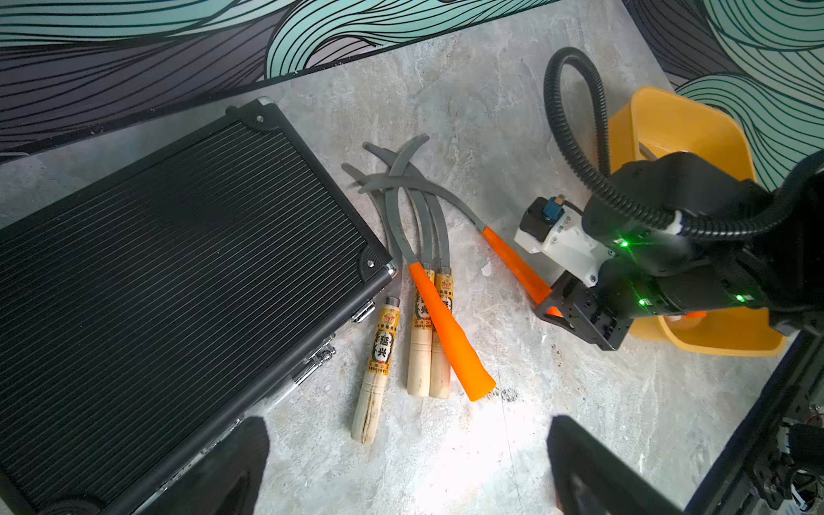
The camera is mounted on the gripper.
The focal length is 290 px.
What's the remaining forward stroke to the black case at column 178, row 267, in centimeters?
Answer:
14.0 cm
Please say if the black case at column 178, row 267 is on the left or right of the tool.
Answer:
left
